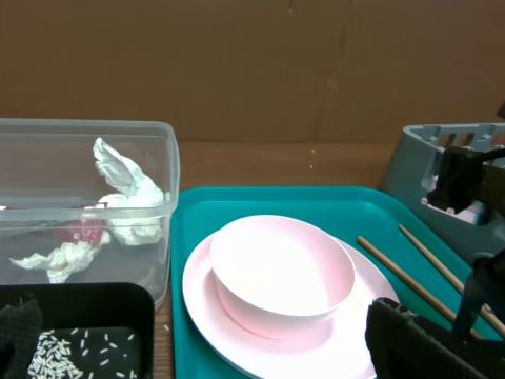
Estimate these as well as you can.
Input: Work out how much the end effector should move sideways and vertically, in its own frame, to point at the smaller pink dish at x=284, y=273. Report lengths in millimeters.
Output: 76 right, 143 down
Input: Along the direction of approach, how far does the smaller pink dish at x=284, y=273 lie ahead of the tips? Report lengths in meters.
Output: 0.189
